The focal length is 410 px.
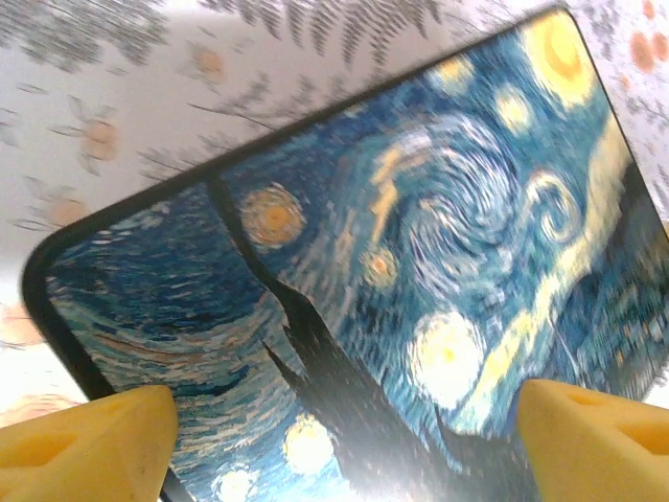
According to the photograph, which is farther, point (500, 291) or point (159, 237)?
point (500, 291)

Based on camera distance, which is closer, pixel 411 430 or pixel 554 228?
pixel 411 430

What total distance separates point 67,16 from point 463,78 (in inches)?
6.52

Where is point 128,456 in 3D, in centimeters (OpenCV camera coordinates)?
(-3.9, 3.8, 7.5)

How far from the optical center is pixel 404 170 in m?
0.134

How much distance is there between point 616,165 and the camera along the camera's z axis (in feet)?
0.635

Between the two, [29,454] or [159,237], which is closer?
[29,454]

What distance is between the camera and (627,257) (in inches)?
7.50

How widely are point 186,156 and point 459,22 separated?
8.35 inches

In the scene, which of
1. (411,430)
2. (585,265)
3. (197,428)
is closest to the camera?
(197,428)

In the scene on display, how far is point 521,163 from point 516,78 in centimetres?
3.6

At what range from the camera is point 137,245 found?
9.8 cm

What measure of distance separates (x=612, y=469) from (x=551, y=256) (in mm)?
114

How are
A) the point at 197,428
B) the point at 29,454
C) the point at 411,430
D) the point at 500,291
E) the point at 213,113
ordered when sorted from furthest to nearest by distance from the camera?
the point at 213,113, the point at 500,291, the point at 411,430, the point at 197,428, the point at 29,454

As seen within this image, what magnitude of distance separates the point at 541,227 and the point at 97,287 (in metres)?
0.155

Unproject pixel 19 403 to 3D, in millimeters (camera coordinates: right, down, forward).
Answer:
(-119, 56, 150)

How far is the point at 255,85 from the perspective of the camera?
0.674 ft

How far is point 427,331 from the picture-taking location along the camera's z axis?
13.2 cm

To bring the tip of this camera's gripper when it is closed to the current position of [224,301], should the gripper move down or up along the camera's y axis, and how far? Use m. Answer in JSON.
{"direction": "up", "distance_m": 0.021}

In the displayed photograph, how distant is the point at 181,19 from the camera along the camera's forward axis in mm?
192

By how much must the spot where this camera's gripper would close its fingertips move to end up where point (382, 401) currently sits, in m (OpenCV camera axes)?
(0.011, 0.011, 0.029)

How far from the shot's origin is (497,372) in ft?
0.476

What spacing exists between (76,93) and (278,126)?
89mm

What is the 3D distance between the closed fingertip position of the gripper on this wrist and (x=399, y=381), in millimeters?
37

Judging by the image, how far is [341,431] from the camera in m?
0.116

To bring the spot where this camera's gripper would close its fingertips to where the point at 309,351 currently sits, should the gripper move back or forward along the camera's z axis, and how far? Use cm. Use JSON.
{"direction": "forward", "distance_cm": 2.0}

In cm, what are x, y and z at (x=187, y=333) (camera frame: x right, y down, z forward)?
(-3.7, 2.0, 10.1)
